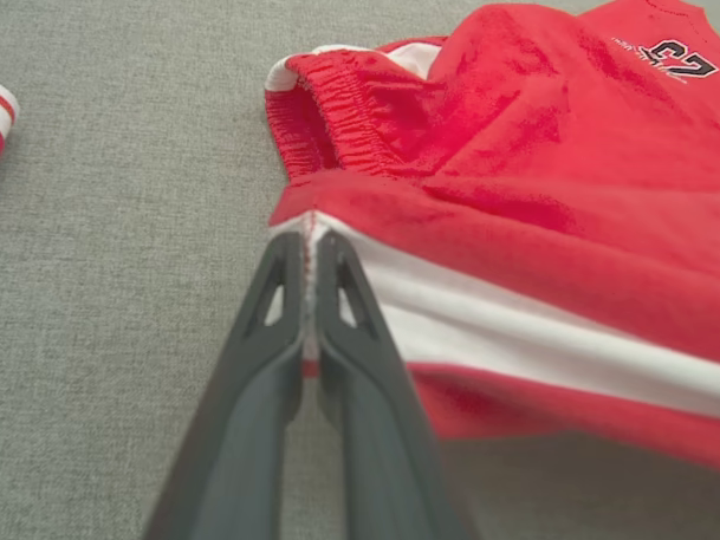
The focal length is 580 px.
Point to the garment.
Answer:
(601, 206)

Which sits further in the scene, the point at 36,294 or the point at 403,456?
the point at 36,294

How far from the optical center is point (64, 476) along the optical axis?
0.164 m

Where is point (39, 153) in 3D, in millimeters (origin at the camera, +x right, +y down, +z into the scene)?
(-127, -46, 214)

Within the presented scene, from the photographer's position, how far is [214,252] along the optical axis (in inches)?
8.28

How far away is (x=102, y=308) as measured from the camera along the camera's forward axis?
0.622 ft

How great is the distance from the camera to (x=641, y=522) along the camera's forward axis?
204 mm

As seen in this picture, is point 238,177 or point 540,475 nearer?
point 540,475

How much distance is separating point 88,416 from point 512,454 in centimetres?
13.8

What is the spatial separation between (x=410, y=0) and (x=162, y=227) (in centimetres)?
21.9

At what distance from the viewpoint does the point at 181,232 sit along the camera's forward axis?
0.692ft

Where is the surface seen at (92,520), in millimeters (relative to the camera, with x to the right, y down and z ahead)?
(-76, 72, 162)

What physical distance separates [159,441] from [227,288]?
5.6cm

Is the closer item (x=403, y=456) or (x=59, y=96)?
(x=403, y=456)

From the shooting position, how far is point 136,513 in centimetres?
16.6

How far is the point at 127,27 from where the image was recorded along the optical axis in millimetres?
265

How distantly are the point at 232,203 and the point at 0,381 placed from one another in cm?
10.2

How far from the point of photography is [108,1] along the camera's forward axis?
0.897 feet
